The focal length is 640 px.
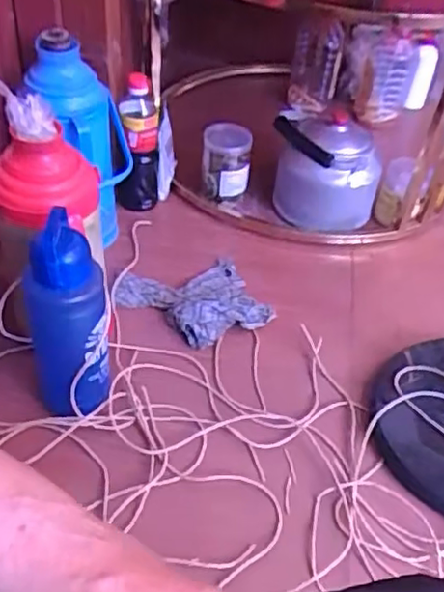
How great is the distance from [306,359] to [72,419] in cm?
39.6

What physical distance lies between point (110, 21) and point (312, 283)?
0.56 metres

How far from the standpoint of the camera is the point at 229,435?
3.095 ft

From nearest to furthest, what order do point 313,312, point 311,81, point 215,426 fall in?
1. point 215,426
2. point 313,312
3. point 311,81

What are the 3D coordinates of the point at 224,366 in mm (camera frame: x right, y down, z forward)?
(4, 116, 1036)

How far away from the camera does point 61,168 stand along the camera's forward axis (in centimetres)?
82.8

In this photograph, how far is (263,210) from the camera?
1.32 m

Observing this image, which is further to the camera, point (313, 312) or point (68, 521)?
point (313, 312)

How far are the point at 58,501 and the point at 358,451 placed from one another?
2.261 feet

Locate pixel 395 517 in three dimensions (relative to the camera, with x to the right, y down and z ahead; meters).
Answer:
(0.241, 0.308, 0.861)

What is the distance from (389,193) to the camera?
4.168 ft

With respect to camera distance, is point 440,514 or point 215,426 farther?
point 215,426

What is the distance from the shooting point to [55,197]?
0.86 m

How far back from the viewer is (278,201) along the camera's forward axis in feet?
4.33

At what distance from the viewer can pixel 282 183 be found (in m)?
1.29

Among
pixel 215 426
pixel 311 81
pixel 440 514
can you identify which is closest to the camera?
pixel 440 514

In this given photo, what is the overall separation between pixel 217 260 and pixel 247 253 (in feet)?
0.25

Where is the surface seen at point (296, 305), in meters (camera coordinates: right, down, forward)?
(0.143, 0.020, 1.225)

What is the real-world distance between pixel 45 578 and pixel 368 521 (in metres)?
0.66

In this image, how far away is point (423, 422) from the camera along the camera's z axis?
94.9cm

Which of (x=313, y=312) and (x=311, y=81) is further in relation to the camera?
(x=311, y=81)

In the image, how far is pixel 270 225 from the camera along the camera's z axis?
1.29 m

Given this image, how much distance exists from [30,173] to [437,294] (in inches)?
30.01
